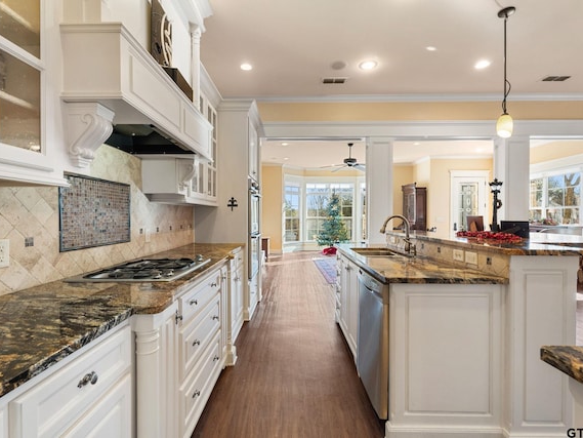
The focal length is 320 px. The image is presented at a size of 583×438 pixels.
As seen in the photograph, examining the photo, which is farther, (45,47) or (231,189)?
(231,189)

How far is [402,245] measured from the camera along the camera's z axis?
3.11 meters

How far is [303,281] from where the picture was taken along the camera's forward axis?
5.99 meters

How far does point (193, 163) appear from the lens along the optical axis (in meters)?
2.47

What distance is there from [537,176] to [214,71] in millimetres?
7397

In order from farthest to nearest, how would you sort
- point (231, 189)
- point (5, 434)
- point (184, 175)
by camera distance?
point (231, 189)
point (184, 175)
point (5, 434)

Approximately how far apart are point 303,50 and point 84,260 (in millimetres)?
2818

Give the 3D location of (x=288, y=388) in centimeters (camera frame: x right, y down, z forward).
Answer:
(-2, 123, 234)

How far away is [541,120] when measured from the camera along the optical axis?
184 inches

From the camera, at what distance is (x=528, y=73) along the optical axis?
12.8 feet

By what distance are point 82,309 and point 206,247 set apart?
6.94 feet

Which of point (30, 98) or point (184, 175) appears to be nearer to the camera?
point (30, 98)

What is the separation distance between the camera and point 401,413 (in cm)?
180

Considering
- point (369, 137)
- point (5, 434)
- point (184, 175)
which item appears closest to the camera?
point (5, 434)

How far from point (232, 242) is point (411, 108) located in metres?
3.24

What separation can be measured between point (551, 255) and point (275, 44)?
291 centimetres

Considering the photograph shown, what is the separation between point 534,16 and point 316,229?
8.37 m

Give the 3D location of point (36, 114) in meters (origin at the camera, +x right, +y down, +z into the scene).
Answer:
(-0.88, -0.36, 1.10)

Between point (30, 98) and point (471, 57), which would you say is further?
point (471, 57)

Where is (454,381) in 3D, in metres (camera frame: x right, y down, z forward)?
(0.90, 0.90, 1.79)

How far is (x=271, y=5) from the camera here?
2628mm

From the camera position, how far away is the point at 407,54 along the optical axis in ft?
11.3

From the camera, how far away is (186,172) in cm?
249
